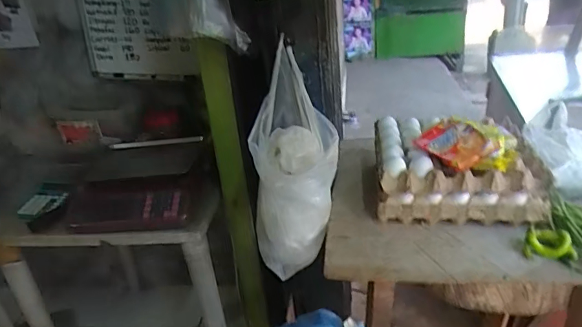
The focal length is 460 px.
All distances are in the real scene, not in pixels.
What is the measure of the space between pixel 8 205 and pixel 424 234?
61.83 inches

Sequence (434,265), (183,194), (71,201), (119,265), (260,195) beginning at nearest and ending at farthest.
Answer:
(434,265), (260,195), (183,194), (71,201), (119,265)

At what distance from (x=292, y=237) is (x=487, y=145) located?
40.0 cm

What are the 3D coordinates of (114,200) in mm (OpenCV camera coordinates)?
(-456, 96, 1176)

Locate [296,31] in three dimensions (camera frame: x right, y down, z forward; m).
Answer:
(0.011, -0.274, 0.952)

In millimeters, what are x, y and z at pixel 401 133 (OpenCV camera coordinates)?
(232, -63, 959)

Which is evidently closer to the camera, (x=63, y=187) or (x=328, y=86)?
(x=328, y=86)

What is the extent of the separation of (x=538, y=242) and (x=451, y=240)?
140mm

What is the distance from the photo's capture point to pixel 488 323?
5.292 feet

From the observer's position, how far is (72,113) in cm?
149.4

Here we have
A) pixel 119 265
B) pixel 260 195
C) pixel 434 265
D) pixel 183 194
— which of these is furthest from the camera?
pixel 119 265

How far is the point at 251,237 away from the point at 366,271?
61.2 cm

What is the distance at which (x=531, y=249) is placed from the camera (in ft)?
2.504

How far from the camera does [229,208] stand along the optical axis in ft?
4.253

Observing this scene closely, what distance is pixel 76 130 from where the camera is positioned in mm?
1468

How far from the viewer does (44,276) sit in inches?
77.20

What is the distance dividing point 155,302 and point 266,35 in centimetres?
131.7

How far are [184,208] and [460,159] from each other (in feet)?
2.101

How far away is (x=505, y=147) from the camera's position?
845 millimetres

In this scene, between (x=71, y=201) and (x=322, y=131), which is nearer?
(x=322, y=131)

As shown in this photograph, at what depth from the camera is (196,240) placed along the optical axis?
1108 millimetres

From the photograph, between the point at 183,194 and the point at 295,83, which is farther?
the point at 183,194

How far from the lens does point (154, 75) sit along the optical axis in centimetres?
152.2
